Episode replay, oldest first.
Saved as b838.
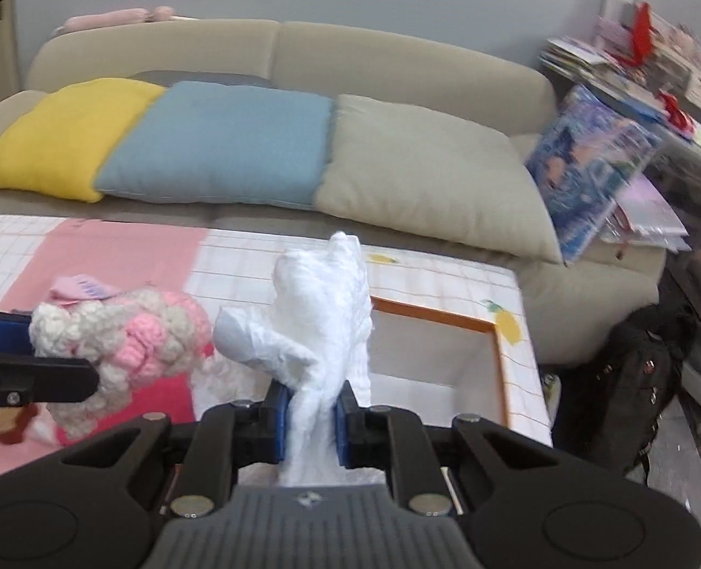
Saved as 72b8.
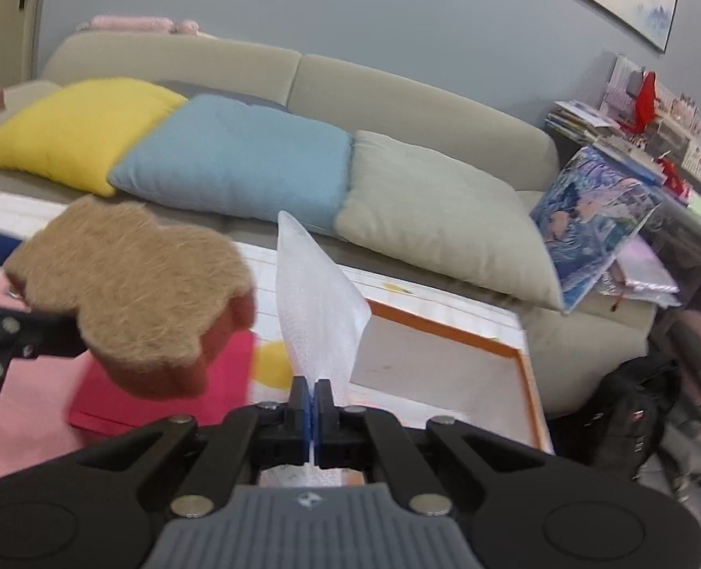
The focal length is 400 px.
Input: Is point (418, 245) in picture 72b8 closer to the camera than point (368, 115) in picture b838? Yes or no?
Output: yes
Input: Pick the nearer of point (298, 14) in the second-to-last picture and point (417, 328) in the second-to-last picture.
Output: point (417, 328) in the second-to-last picture
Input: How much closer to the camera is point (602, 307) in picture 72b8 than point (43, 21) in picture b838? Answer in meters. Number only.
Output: 0.267
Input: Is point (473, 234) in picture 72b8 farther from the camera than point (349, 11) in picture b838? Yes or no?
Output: no
